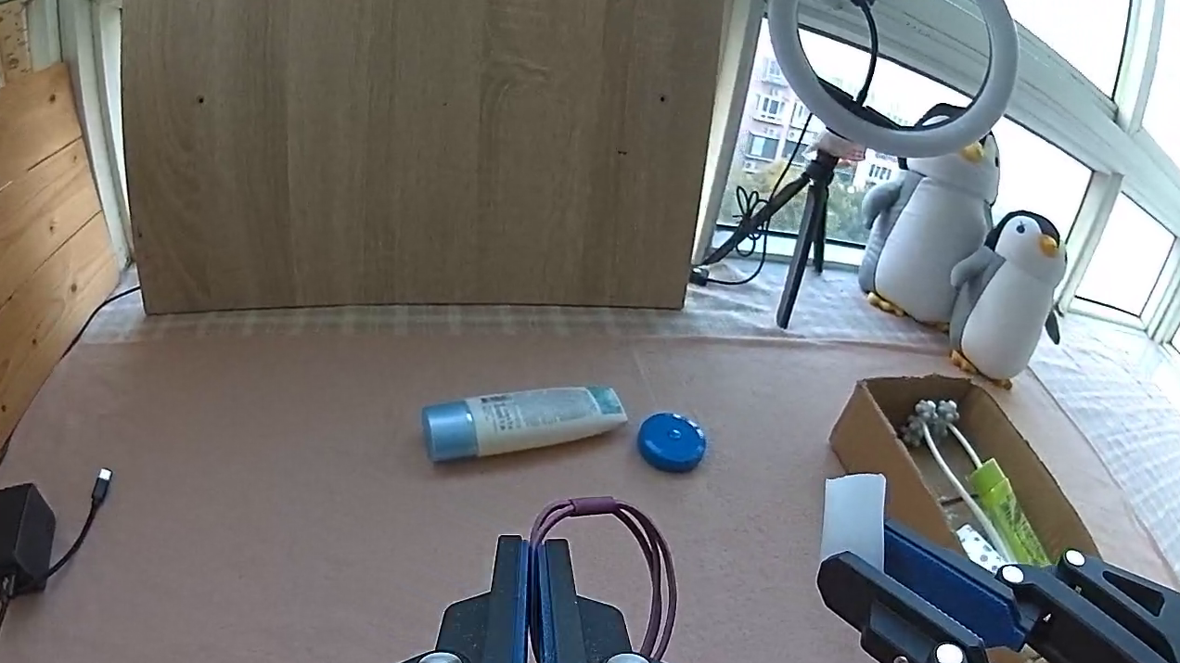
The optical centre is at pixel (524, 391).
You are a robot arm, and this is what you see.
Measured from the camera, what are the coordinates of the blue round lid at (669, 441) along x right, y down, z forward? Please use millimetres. (96, 28, 390)
